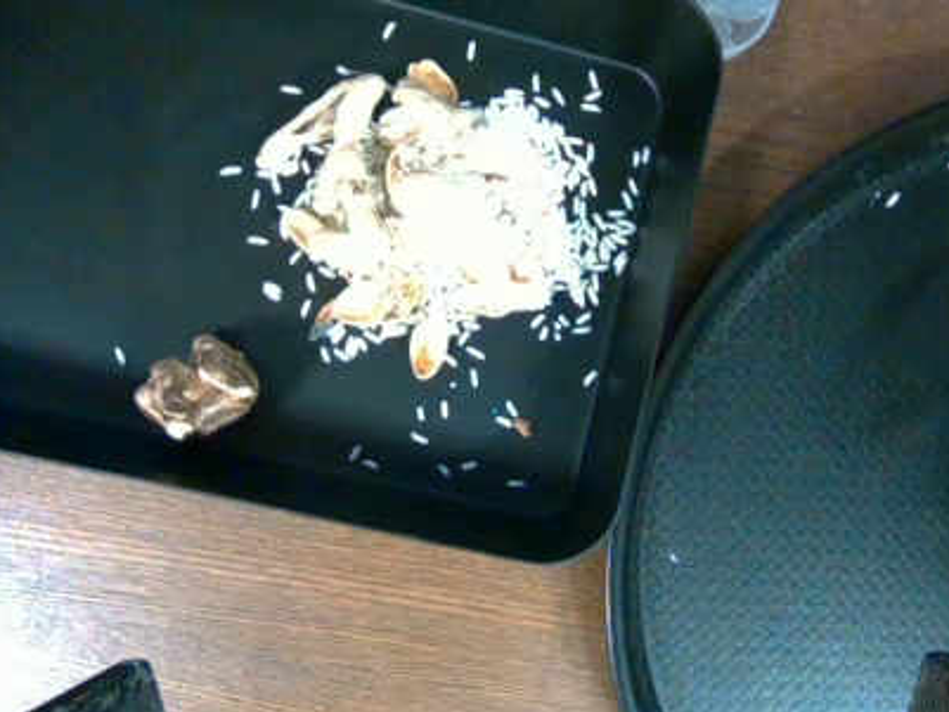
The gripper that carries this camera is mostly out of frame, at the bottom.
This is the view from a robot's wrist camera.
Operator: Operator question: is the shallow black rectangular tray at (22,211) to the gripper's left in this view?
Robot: Yes.
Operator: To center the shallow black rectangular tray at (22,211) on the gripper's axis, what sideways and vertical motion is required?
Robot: Left by 17.9 centimeters, then up by 2.4 centimeters.
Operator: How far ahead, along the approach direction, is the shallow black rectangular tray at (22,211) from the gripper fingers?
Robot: About 19.6 centimeters.
